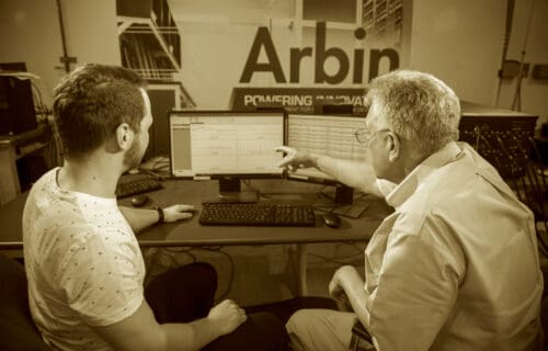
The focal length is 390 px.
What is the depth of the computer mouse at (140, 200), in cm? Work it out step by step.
Opposite edges: (131, 205), (149, 197)
Real span ≈ 9.3 cm
Span in the image = √((149 − 131)² + (205 − 197)²) = 20 px
Distance = focal length × real span / span in the image = 390 × 9.3 / 20 = 181.4 cm
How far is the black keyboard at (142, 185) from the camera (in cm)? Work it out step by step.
Opposite edges: (116, 191), (161, 182)
Real span ≈ 24.7 cm
Span in the image = √((161 − 116)² + (191 − 182)²) = 46 px
Distance = focal length × real span / span in the image = 390 × 24.7 / 46 = 209.4 cm
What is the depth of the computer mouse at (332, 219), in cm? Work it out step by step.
Opposite edges: (322, 220), (340, 220)
Real span ≈ 7.7 cm
Span in the image = 340 − 322 = 18 px
Distance = focal length × real span / span in the image = 390 × 7.7 / 18 = 166.8 cm
